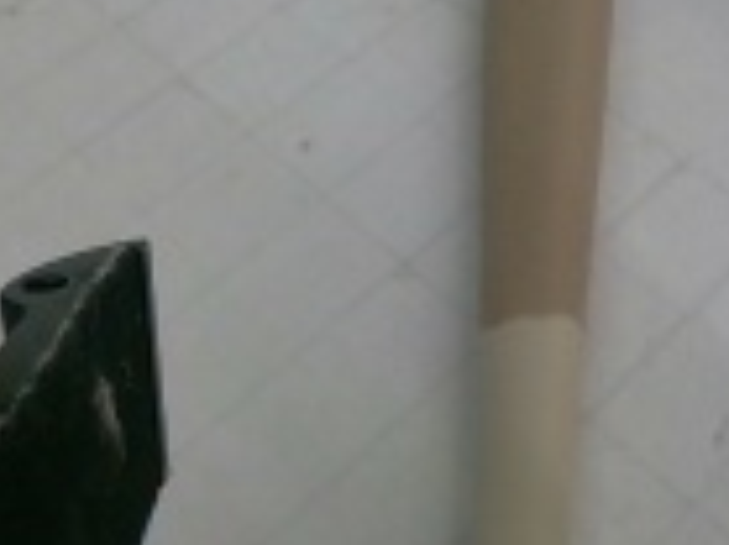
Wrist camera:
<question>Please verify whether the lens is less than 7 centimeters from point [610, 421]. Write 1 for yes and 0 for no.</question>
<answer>0</answer>
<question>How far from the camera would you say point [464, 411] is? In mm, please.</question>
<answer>Approximately 172 millimeters.</answer>
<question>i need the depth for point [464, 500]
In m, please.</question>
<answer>Approximately 0.16 meters.</answer>
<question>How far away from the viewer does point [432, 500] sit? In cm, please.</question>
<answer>Approximately 16 centimeters.</answer>
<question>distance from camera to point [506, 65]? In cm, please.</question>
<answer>Approximately 19 centimeters.</answer>
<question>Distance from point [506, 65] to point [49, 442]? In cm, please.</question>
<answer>Approximately 13 centimeters.</answer>
